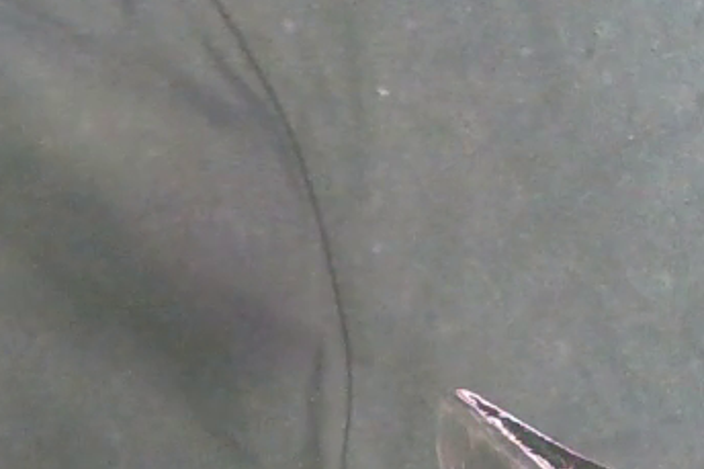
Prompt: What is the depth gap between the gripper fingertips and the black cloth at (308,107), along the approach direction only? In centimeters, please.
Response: 8.6

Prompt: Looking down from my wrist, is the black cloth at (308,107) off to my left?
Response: no

